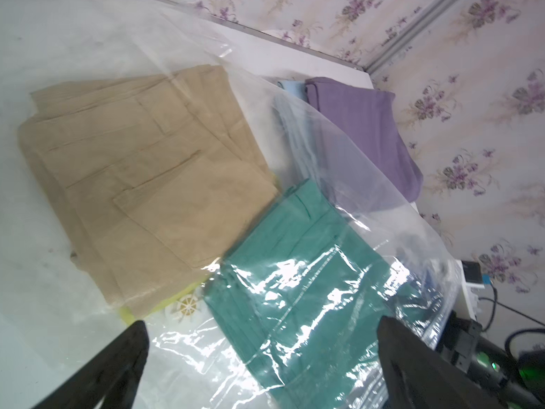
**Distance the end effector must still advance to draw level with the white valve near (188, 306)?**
Approximately 15.1 cm.

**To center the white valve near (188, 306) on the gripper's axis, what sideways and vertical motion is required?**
You'd move 10.3 cm to the left and 17.0 cm down.

